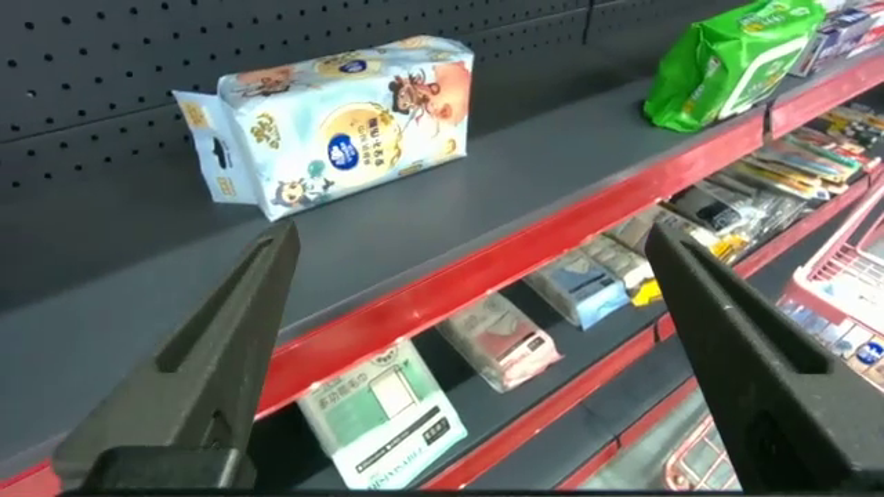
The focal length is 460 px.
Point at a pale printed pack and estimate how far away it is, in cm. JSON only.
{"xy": [339, 124], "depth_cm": 38.4}
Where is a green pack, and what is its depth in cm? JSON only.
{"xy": [725, 62], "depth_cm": 45.0}
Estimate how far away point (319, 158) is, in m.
0.393
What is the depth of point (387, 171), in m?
0.428
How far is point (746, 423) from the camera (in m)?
0.088
